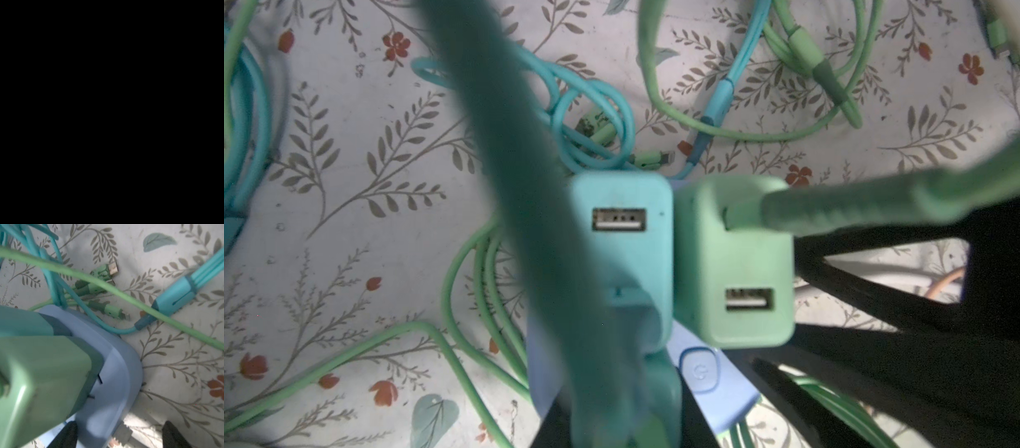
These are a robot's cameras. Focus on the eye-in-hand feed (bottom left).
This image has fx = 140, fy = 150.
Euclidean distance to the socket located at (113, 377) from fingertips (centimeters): 3.5
